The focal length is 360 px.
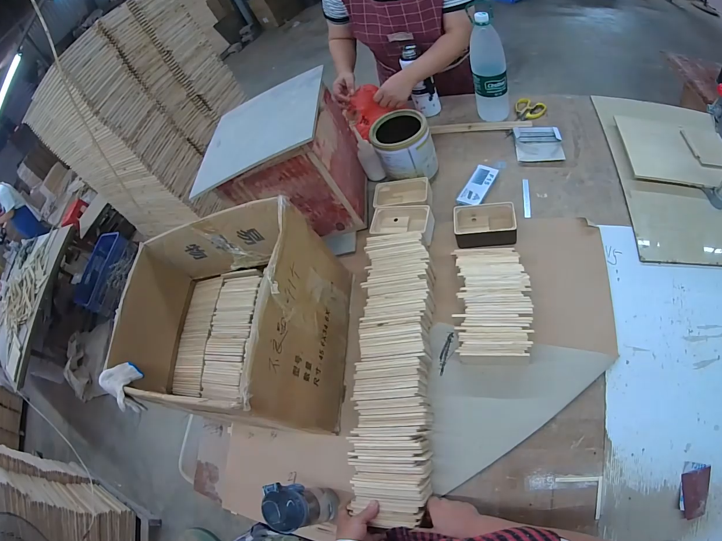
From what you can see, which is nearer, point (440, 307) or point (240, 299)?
point (440, 307)

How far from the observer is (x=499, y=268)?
0.609 metres

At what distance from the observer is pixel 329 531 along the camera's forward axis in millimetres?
554

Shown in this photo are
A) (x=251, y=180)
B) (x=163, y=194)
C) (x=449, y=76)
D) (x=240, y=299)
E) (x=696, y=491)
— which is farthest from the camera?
(x=163, y=194)

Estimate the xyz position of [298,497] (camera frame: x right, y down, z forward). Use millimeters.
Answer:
(-110, 347, 471)

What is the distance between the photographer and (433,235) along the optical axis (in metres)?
0.774

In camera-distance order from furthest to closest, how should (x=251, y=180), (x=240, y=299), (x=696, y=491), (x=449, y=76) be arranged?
(x=449, y=76)
(x=240, y=299)
(x=251, y=180)
(x=696, y=491)

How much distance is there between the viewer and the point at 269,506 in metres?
0.444

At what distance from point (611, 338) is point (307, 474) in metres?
0.644

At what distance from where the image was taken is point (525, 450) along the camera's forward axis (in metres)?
0.501

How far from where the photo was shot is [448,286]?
2.300 ft

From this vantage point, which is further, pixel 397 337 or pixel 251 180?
pixel 251 180

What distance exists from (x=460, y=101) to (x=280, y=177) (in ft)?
1.980

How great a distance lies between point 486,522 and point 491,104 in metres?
0.977

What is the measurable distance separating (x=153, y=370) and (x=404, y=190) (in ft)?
2.385

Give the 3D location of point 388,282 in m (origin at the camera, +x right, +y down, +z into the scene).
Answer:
(0.053, 0.023, 0.685)

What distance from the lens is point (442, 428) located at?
572 millimetres

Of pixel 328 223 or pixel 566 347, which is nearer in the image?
pixel 566 347

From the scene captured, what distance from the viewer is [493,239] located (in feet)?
2.300

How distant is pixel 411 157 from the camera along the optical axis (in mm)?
749

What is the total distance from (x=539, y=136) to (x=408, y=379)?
69.3 cm

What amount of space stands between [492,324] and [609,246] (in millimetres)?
322

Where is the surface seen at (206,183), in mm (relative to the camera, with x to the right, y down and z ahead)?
(-315, -179, 661)
